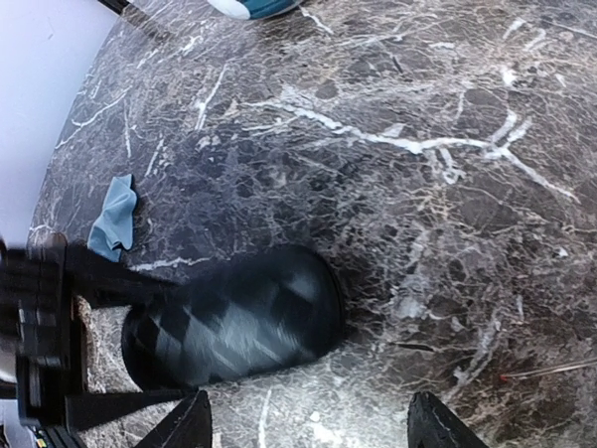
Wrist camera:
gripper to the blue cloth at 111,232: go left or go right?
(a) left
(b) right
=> a
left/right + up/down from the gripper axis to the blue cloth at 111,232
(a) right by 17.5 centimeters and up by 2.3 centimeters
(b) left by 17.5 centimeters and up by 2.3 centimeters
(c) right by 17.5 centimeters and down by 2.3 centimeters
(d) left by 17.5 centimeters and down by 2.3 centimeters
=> d
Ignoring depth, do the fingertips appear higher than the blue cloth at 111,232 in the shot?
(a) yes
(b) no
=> b
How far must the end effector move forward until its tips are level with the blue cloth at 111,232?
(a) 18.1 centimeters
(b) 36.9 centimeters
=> a
